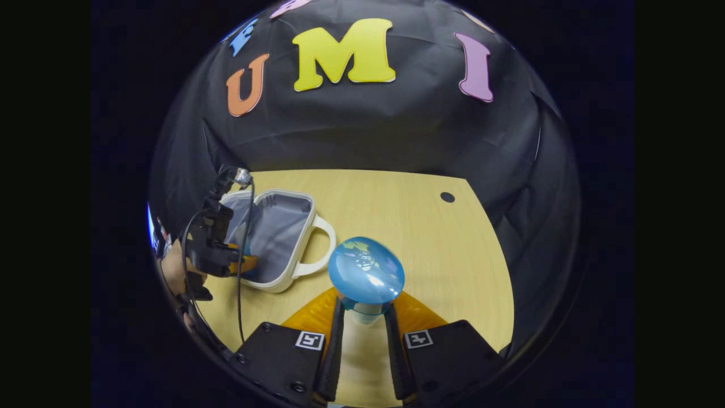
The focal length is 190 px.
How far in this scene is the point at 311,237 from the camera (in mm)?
444

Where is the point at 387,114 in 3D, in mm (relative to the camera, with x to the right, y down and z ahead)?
(92, -385, 497)

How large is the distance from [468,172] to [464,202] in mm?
206

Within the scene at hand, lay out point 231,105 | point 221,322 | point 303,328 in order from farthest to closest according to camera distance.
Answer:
point 231,105
point 221,322
point 303,328

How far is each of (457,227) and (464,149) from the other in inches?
13.65

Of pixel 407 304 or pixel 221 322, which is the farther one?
pixel 221 322

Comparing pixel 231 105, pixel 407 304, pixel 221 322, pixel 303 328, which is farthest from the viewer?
pixel 231 105

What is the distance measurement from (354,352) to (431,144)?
0.696m

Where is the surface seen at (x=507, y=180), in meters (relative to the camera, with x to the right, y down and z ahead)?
(0.657, -0.203, 0.611)

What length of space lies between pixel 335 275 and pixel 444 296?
334mm

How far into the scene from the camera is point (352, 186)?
605 millimetres

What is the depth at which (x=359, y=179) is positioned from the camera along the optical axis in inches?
24.86

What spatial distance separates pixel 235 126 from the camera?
563 millimetres

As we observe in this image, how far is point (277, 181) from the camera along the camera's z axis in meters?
0.662

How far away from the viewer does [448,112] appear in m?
0.447

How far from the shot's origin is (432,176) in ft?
2.077

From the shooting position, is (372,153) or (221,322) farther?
(372,153)

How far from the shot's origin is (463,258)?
38.4 centimetres

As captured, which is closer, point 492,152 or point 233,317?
point 233,317

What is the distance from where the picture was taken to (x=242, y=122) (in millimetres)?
548

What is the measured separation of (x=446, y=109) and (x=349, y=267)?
0.622 metres

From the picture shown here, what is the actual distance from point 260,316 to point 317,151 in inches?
25.60

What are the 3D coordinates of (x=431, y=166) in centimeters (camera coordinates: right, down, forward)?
(27.4, -23.2, 63.9)
